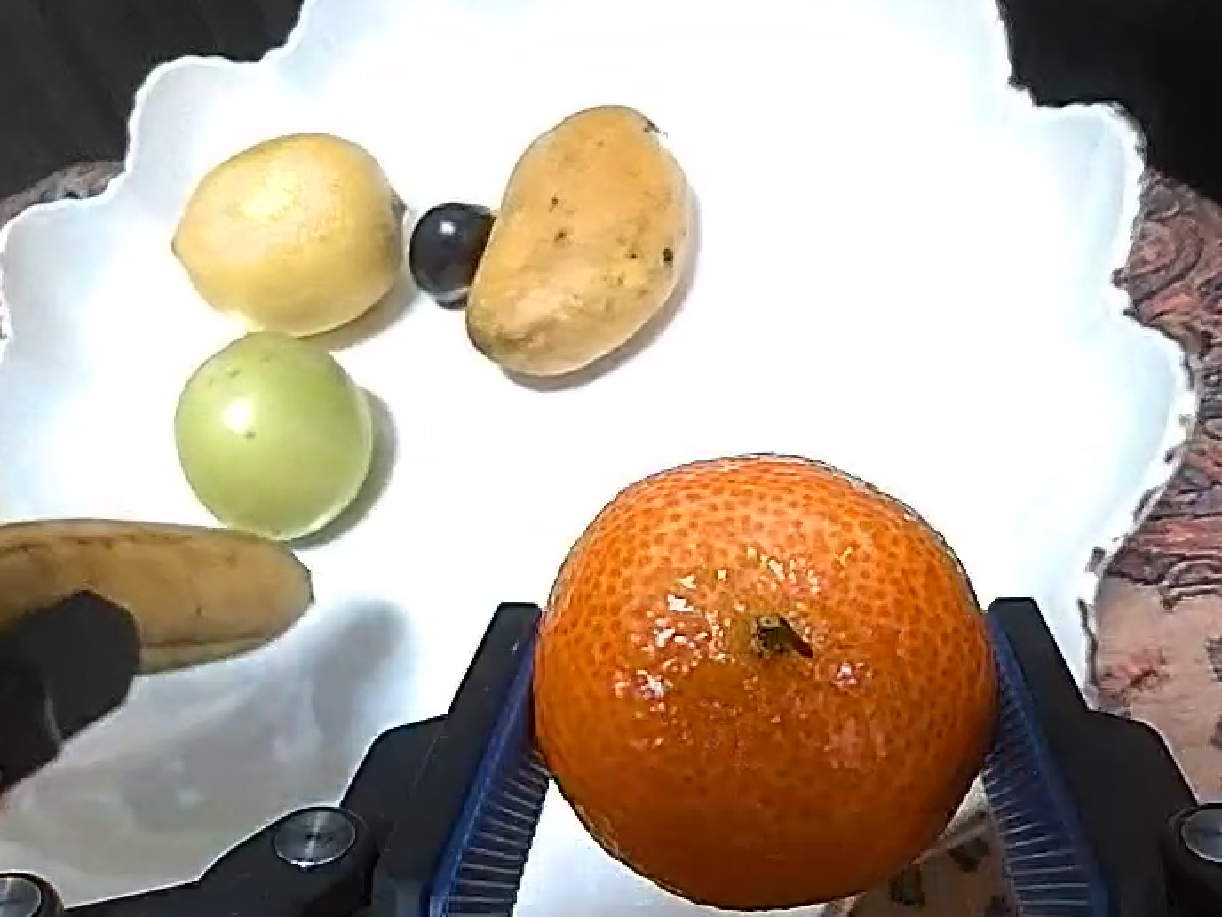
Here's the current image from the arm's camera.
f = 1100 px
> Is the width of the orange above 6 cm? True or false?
false
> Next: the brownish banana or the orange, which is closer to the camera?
Looks like the orange.
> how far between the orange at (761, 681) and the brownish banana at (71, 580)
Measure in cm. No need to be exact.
Around 12 cm.
